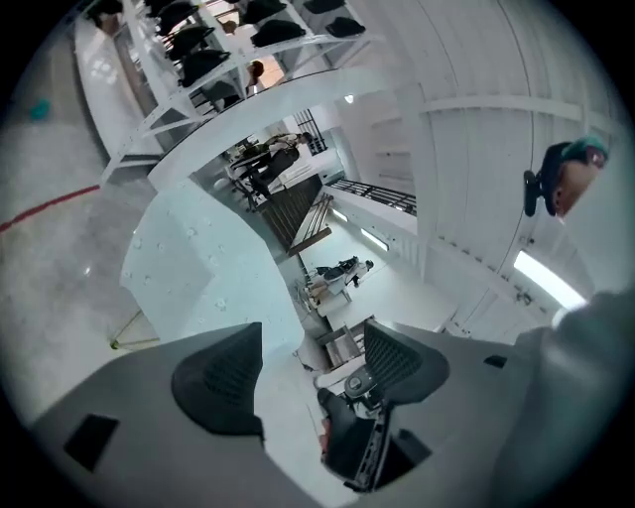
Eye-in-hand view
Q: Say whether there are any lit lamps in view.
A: Yes, there are lit lamps in view.
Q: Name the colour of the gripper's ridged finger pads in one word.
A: Black
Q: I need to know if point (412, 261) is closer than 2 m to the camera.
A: no
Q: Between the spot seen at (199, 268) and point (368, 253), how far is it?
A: 4.46 m
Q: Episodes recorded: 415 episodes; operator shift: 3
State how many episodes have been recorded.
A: 415 episodes have been recorded.
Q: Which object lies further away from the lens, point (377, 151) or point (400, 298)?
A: point (377, 151)
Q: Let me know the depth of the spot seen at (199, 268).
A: 0.26 m
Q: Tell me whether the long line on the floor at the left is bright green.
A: No, the long line on the floor at the left is red.
